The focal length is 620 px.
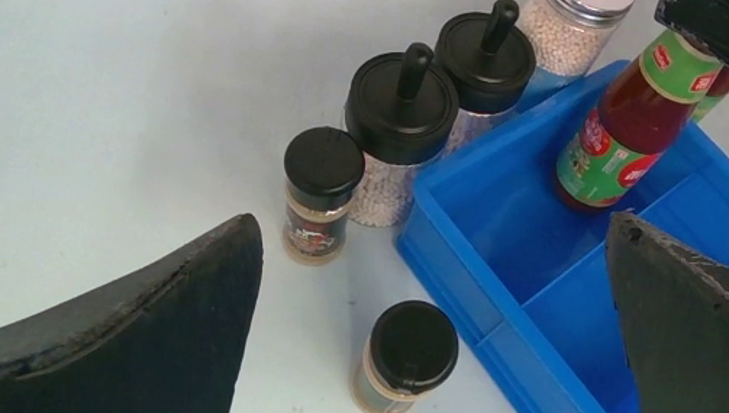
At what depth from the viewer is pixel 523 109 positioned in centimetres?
41.0

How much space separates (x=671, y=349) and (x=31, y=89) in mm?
445

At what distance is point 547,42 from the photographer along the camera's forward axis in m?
0.37

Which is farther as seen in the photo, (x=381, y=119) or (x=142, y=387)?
(x=381, y=119)

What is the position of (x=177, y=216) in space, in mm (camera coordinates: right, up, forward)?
(-116, -5, 411)

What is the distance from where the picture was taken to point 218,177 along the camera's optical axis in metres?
0.43

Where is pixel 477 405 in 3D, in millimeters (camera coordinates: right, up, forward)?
(69, -120, 382)

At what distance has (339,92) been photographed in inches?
18.47

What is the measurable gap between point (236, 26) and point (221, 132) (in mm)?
96

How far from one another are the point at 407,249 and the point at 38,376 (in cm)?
33.4

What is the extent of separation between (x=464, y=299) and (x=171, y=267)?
0.884ft

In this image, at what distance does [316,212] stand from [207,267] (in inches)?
8.58

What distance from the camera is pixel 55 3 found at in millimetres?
470

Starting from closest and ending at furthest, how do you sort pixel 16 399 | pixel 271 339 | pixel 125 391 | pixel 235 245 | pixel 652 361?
pixel 16 399
pixel 125 391
pixel 652 361
pixel 235 245
pixel 271 339

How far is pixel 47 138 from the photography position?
424mm

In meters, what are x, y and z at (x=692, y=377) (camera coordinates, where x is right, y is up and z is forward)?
(0.052, -0.027, 0.096)

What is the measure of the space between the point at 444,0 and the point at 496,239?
22.6cm

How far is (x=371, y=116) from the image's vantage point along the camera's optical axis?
333 mm

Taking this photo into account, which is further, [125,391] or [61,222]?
[61,222]

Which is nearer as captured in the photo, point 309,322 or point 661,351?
point 661,351

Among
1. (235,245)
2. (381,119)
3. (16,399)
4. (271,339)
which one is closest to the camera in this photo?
(16,399)

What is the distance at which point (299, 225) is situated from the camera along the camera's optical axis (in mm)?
359

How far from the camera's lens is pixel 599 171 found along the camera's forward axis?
38.1 cm
